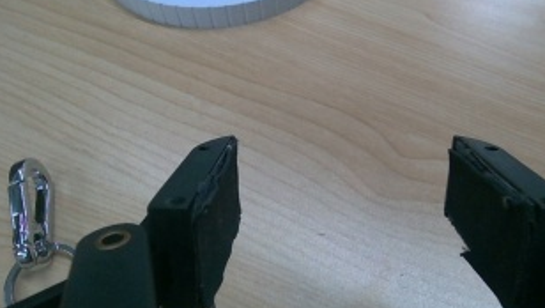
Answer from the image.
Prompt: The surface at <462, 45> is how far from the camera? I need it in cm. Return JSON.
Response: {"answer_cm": 22.0}

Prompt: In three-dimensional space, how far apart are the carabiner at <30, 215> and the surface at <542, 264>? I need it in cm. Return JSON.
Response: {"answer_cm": 17.7}

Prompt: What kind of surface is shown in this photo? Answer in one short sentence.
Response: It is a light brown surface with a wood grain.

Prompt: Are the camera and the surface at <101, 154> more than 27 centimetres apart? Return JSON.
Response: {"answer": false}

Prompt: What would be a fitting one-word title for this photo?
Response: Gripper

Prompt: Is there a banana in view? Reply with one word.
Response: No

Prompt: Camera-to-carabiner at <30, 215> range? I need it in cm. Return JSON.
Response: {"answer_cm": 16.5}

